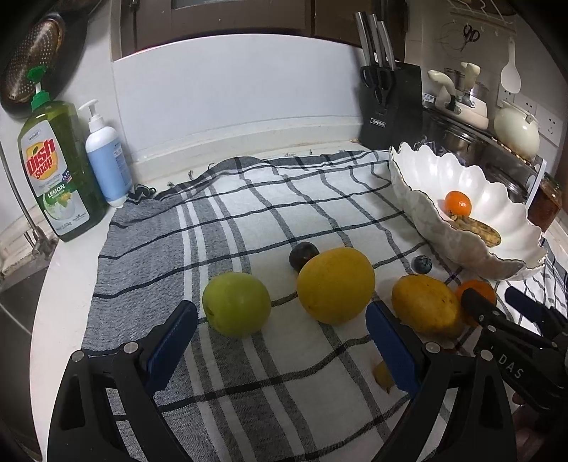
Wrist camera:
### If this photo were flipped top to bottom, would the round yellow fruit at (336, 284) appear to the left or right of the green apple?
right

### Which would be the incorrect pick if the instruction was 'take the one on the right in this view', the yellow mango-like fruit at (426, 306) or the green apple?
the green apple

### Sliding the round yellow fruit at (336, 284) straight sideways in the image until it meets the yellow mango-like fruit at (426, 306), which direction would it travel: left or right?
right

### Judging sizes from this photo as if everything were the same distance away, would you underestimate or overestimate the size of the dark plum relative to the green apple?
underestimate

